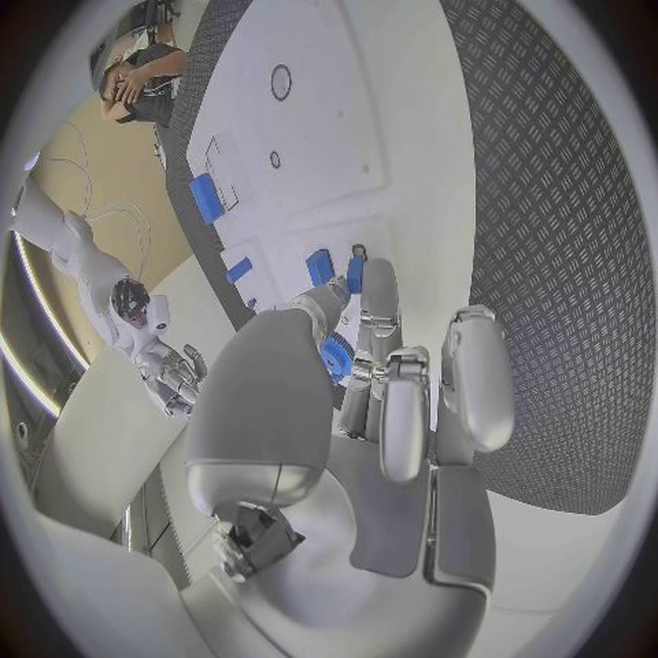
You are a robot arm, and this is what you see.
proximity winner pixel 325,255 vs pixel 322,130:
pixel 322,130
range pixel 322,130 to pixel 325,255 (inches):
3.1
pixel 300,124 observed depth (inches):
3.9
estimated depth of pixel 198,269 (inches):
40.9
pixel 269,130 range from camera (inches):
4.6
pixel 287,203 z distance from camera (inches):
6.1
pixel 300,241 observed depth (inches):
6.8
dist pixel 198,269 to pixel 269,130 (inches):
50.0
